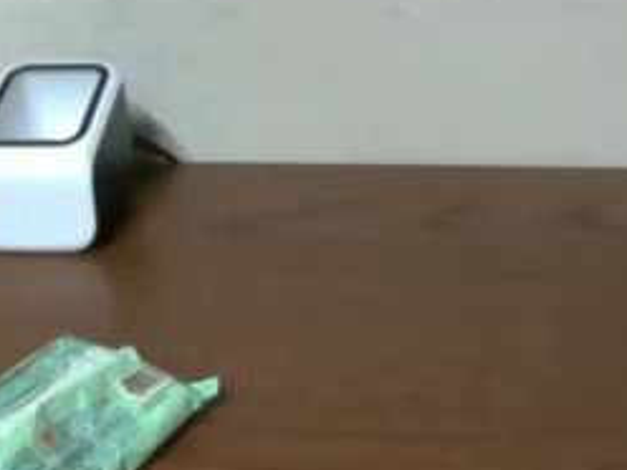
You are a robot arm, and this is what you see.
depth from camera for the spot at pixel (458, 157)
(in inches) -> 24.0 inches
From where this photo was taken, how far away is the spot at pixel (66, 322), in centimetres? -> 44.1 centimetres
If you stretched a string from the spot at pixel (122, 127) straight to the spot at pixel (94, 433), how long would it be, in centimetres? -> 27.8 centimetres
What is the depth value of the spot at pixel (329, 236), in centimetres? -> 51.7 centimetres
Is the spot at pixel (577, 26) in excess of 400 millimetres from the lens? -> yep
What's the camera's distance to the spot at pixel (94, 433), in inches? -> 12.7 inches
